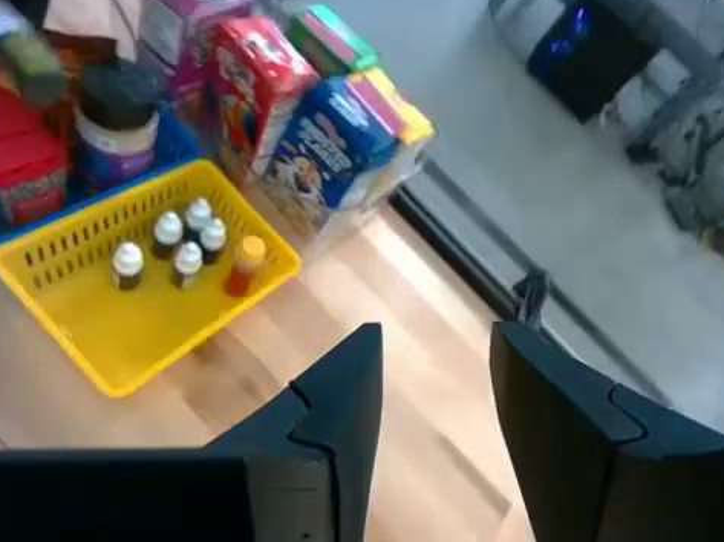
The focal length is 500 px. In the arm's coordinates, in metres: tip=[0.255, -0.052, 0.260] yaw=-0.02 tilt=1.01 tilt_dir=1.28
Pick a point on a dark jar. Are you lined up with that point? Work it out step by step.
Dark jar: pixel (117, 126)
Going straight down, the gripper lands at: (248, 512)
Error right in the image ≈ -0.131 m
Error up in the image ≈ 0.196 m
Image right, in the arm's axes = (cos(yaw), sin(yaw)) = (cos(-0.02), sin(-0.02)) = (1.000, -0.020)
Image up, in the arm's axes = (-sin(yaw), cos(yaw)) = (0.020, 1.000)
Move = error right * image right + error up * image up = -0.131 * (1.000, -0.020) + 0.196 * (0.020, 1.000) = (-0.127, 0.199) m
Goal = tip + move = (0.255, -0.052) + (-0.127, 0.199) = (0.128, 0.147) m
Length of the move = sqrt((-0.127)^2 + 0.199^2) = 0.236 m
Lined up (within 0.02 m)? 0.236 >= 0.02, so no
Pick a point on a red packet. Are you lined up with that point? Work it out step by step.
Red packet: pixel (9, 161)
Going straight down, the gripper lands at: (248, 512)
Error right in the image ≈ -0.175 m
Error up in the image ≈ 0.158 m
Image right, in the arm's axes = (cos(yaw), sin(yaw)) = (cos(-0.02), sin(-0.02)) = (1.000, -0.020)
Image up, in the arm's axes = (-sin(yaw), cos(yaw)) = (0.020, 1.000)
Move = error right * image right + error up * image up = -0.175 * (1.000, -0.020) + 0.158 * (0.020, 1.000) = (-0.172, 0.162) m
Goal = tip + move = (0.255, -0.052) + (-0.172, 0.162) = (0.083, 0.110) m
Length of the move = sqrt((-0.172)^2 + 0.162^2) = 0.236 m
Lined up (within 0.02 m)? 0.236 >= 0.02, so no
